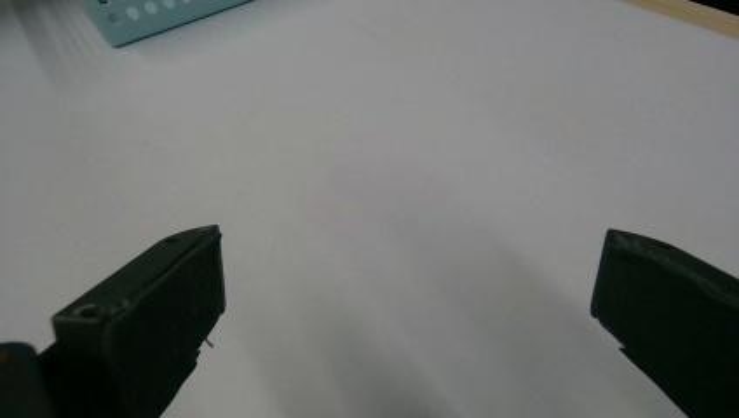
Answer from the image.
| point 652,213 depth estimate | 0.195m. |
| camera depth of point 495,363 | 0.154m. |
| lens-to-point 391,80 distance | 0.276m. |
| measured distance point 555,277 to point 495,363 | 0.051m. |
